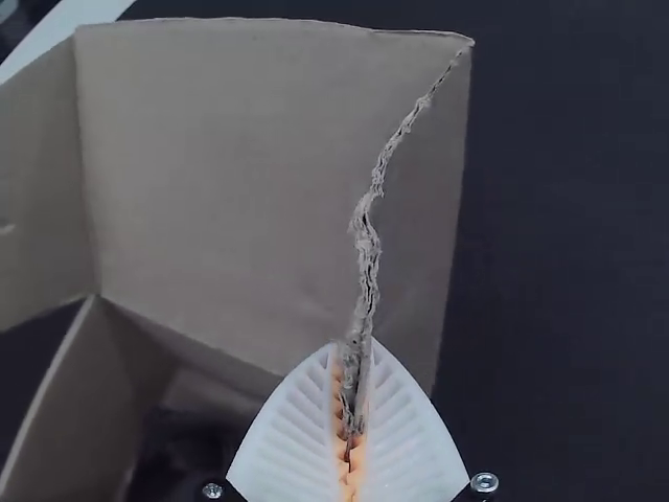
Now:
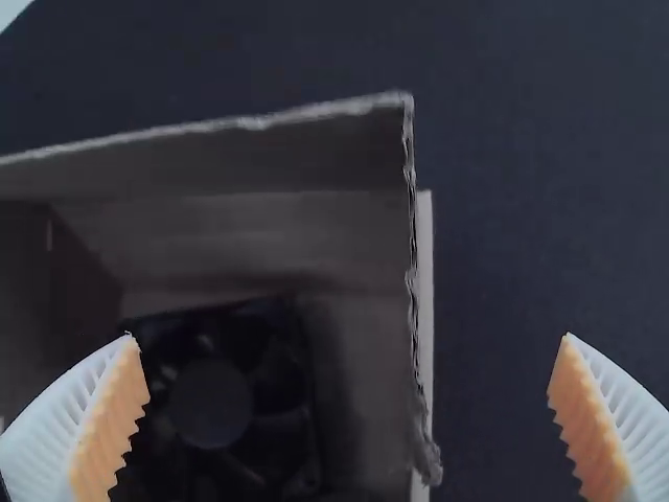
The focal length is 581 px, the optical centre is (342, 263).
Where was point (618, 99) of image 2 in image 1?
[654, 187]
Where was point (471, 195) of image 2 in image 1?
[488, 331]
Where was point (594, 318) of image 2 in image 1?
[614, 459]
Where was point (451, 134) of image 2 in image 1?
[467, 258]
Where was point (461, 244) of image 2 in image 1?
[475, 390]
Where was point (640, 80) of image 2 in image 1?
out of view
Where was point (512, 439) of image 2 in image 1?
out of view
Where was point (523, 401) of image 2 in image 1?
out of view
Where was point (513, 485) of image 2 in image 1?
out of view
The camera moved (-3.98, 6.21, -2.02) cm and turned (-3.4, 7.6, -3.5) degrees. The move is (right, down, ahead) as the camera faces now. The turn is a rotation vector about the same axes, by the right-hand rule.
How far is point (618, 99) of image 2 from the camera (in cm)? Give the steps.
Same point in image 1: (654, 187)
Lens distortion: too large to triangulate
Estimated depth: about 35.9 cm
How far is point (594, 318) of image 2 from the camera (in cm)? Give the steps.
Same point in image 1: (614, 459)
Lens distortion: too large to triangulate
Estimated depth: about 28.9 cm
